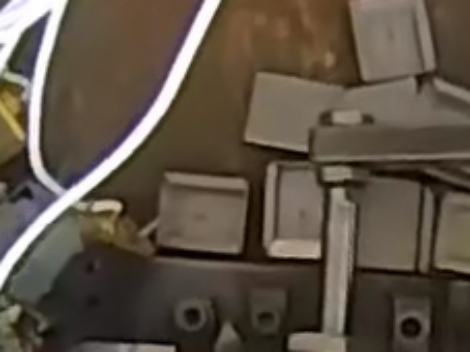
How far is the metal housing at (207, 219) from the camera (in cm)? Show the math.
Edge pixels: (156, 214), (248, 214)
Actual span: about 3.2 cm
Apparent span = 248 - 156 = 92 px
Focal length: about 1290 px
Depth = focal length * actual span / apparent span = 1290 * 3.2 / 92 = 44.9 cm
